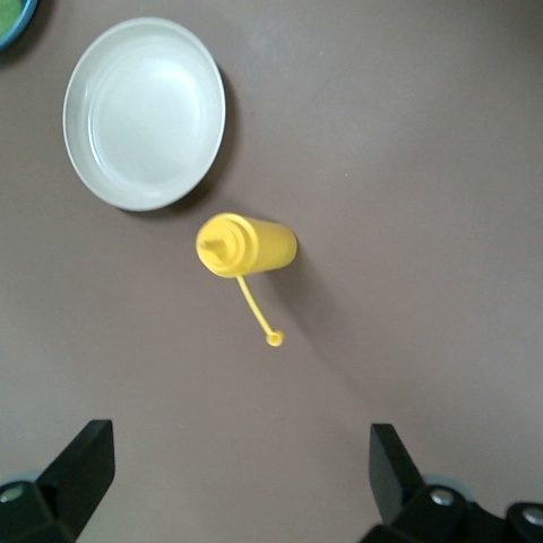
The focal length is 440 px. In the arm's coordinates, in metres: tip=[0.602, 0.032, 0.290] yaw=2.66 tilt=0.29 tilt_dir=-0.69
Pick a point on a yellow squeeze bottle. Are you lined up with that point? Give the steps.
Yellow squeeze bottle: at (238, 246)
Going straight down, the gripper lands at: (342, 314)
Gap right in the picture ≈ -0.059 m
Gap up in the picture ≈ 0.070 m
Picture right, in the arm's axes = (cos(yaw), sin(yaw)) = (cos(2.66), sin(2.66)) = (-0.886, 0.463)
Picture up, in the arm's axes = (-sin(yaw), cos(yaw)) = (-0.463, -0.886)
Move = gap right × picture right + gap up × picture up = -0.059 × (-0.886, 0.463) + 0.070 × (-0.463, -0.886) = (0.020, -0.089) m
Goal = tip + move = (0.602, 0.032) + (0.020, -0.089) = (0.622, -0.057) m
Distance to move = √(0.020² + (-0.089)²) = 0.091 m
Lined up (within 0.02 m)? 0.091 ≥ 0.02, so no
